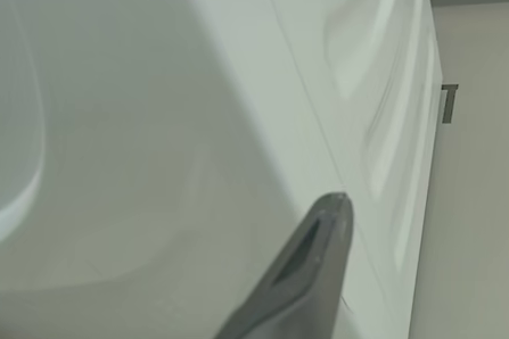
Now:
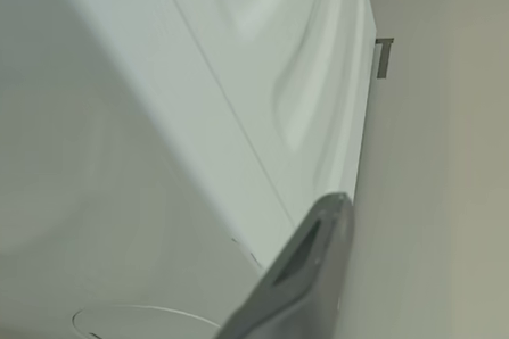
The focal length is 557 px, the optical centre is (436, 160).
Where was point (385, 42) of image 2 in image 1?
[450, 88]
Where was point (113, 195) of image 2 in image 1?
[226, 234]
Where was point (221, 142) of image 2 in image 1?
[323, 189]
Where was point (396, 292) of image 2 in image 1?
[461, 335]
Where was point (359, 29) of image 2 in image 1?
[429, 75]
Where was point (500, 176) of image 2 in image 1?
out of view
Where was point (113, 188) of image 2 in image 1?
[227, 228]
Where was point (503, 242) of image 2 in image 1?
out of view
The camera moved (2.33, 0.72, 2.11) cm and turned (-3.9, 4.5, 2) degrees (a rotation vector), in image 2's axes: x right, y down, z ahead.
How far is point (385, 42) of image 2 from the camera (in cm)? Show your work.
In image 1: (450, 88)
Lens distortion: small
Without the rotation = (450, 88) rotated by (3.9, -4.5, -2) degrees = (403, 49)
Disparity in x = 403 − 385 = 18 px
Pixels from centre = 403 − 436 = -33 px
Depth = (focal length × move right − pixels from centre × move ahead) / disparity = (557 × 2.33 − (-33) × 2.11) / 18 = (1297.81 − (-69.63)) / 18 = 1367.44 / 18 = 76.0 cm
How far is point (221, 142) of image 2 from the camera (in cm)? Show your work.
In image 1: (323, 189)
Lens distortion: small
Without the rotation = (323, 189) rotated by (3.9, -4.5, -2) degrees = (277, 156)
Disparity in x = 277 − 221 = 56 px
Pixels from centre = 277 − 436 = -159 px
Depth = (focal length × move right − pixels from centre × move ahead) / disparity = (557 × 2.33 − (-159) × 2.11) / 56 = (1297.81 − (-335.49)) / 56 = 1633.3 / 56 = 29.2 cm
